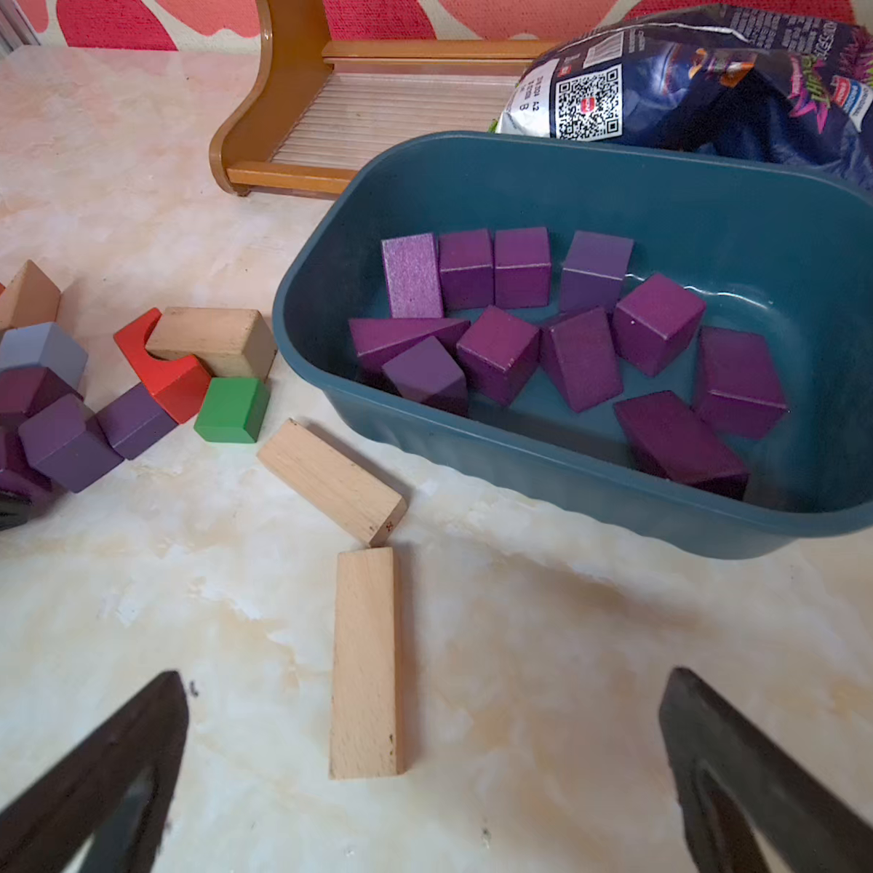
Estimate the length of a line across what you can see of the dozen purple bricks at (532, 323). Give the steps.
Physical span ≈ 19.2 cm
Edges: (387, 279), (785, 401)
Span in pixels = √((785 - 387)² + (401 - 279)²) = 416 px
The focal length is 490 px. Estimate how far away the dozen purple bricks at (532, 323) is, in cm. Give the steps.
Depth = focal length · physical span / span in pixels = 490 · 19.2 / 416 = 22.6 cm
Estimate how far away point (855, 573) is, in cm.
19.1
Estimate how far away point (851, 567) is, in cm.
19.3
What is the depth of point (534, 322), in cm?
27.2
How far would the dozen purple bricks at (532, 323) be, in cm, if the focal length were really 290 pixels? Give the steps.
Depth = focal length · physical span / span in pixels = 290 · 19.2 / 416 = 13.4 cm
